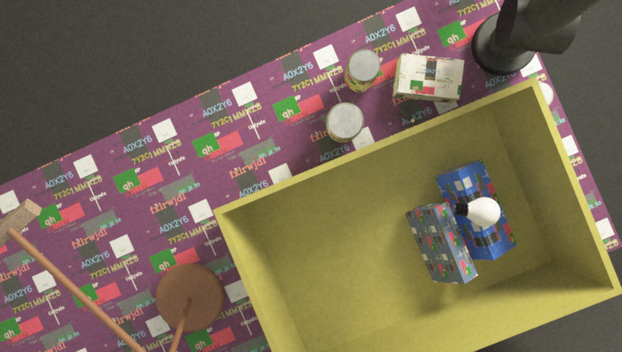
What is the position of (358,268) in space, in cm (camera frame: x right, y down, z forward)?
(10.5, 20.6, 100.9)

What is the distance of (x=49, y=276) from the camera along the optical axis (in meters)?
1.034

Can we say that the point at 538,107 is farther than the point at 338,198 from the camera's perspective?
No

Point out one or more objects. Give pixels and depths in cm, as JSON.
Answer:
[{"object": "bulb", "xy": [478, 211], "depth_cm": 85.5}, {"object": "box", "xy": [428, 78], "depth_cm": 92.9}, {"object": "can", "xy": [362, 70], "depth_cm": 87.8}]

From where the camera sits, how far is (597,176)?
1898 millimetres

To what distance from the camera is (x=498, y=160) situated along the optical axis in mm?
993

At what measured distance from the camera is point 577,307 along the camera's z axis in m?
0.782

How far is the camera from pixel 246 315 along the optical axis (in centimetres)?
102.3

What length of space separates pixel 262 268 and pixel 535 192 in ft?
1.905

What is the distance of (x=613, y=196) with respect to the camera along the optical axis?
6.227 ft

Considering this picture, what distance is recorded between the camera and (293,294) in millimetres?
1015

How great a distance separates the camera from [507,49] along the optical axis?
2.933 ft

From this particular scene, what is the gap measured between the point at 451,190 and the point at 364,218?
195 millimetres

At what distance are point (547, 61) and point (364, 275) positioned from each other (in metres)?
1.417

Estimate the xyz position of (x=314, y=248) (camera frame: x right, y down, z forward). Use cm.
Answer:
(0.7, 16.2, 101.1)

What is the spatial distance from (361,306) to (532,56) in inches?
25.51

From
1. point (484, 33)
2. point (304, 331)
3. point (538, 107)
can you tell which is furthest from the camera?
point (304, 331)
